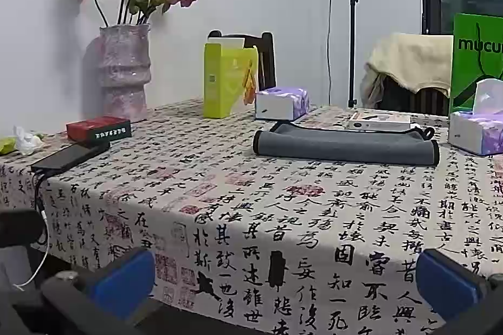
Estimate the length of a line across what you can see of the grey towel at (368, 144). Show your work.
Actual span ≈ 29.5 cm
Edges: (254, 139), (438, 148)
Span in pixels = √((438 − 254)² + (148 − 139)²) = 184 px
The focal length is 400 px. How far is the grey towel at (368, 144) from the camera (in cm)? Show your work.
Depth = focal length × actual span / span in pixels = 400 × 29.5 / 184 = 64.1 cm
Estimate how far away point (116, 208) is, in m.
0.478
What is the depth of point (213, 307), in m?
0.435
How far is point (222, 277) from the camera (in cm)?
43.0
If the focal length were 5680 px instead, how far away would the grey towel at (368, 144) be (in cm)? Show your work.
Depth = focal length × actual span / span in pixels = 5680 × 29.5 / 184 = 910.7 cm
